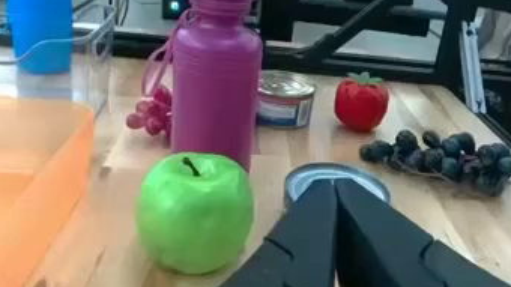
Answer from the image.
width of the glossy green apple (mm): 74
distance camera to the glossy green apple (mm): 298
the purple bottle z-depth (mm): 383
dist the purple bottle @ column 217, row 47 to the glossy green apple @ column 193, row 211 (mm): 140
